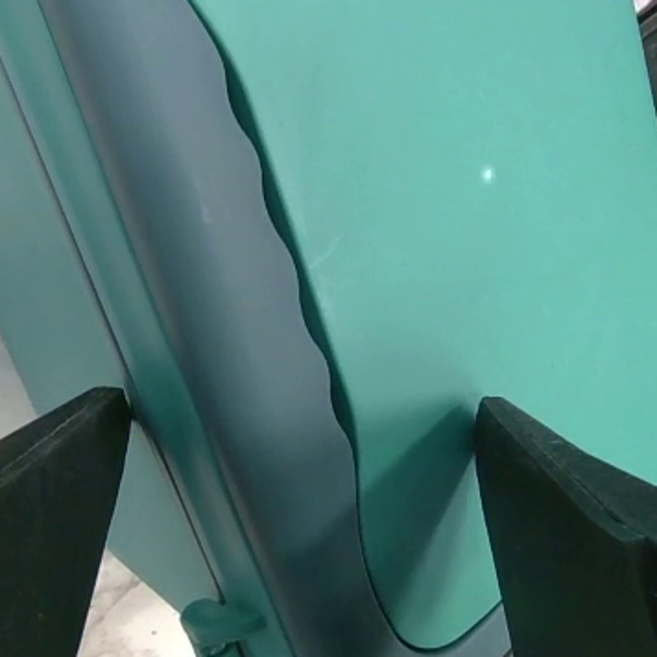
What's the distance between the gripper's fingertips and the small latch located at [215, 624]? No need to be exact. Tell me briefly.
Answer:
Distance is 42 millimetres.
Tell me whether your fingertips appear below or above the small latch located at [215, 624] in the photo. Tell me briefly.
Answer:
In the photo, the fingertips are above the small latch located at [215, 624].
